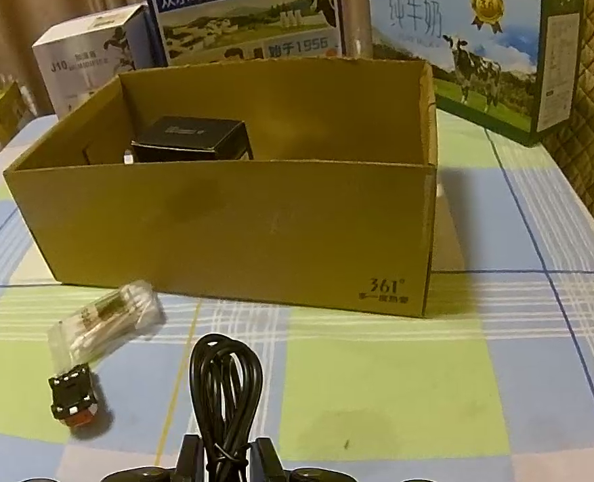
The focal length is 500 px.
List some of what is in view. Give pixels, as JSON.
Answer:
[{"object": "coiled black cable", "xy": [225, 374]}]

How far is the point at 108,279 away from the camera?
0.423m

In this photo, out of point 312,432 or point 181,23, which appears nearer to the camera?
point 312,432

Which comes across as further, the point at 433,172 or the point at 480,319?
the point at 480,319

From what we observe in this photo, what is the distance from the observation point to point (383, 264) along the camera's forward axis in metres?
0.350

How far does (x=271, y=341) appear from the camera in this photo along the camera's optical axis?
1.198ft

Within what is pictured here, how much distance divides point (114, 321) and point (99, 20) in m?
0.400

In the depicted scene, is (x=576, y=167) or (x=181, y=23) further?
(x=576, y=167)

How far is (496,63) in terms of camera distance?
55.8cm

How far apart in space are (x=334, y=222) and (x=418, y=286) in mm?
79

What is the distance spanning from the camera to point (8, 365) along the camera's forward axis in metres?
0.364

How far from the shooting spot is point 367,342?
35.8 cm

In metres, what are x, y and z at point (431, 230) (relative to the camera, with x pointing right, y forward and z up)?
(0.088, 0.324, 0.009)

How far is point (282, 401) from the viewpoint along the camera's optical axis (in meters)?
0.322

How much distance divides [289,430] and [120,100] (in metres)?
0.403

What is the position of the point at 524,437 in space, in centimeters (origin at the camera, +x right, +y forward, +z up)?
(14.9, 28.2, -11.7)

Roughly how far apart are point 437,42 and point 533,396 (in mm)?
478

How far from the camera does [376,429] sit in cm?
29.8
